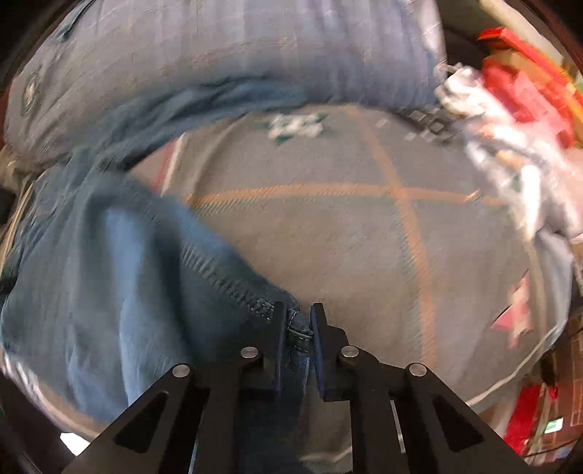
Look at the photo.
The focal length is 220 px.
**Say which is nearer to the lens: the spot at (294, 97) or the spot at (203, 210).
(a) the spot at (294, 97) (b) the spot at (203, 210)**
(b)

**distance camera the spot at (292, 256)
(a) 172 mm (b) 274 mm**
(a)

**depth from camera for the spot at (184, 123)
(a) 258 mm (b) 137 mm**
(a)

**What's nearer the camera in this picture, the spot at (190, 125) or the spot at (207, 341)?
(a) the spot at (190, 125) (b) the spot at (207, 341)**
(b)

